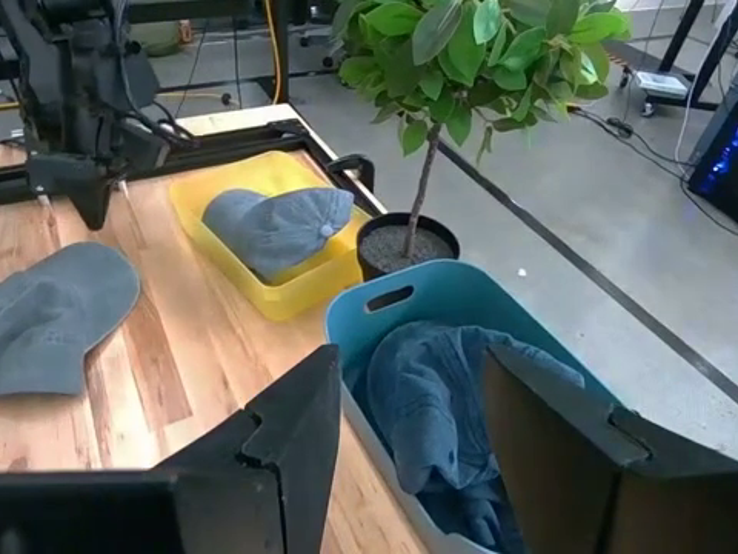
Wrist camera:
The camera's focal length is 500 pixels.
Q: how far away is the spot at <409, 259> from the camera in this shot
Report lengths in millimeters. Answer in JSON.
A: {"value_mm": 583}
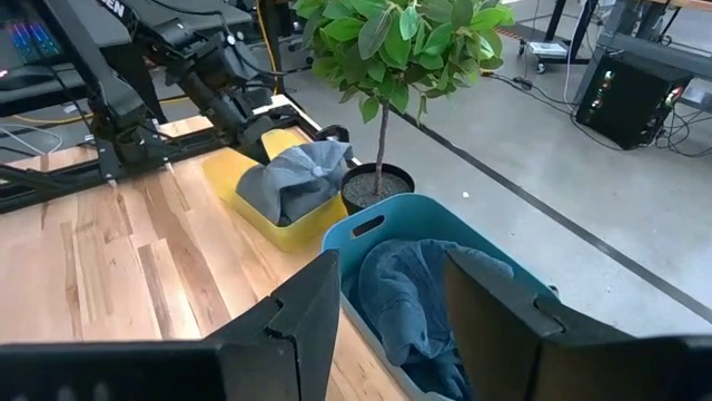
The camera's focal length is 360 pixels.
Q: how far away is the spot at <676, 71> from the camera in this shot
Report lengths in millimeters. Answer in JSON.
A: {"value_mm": 2211}
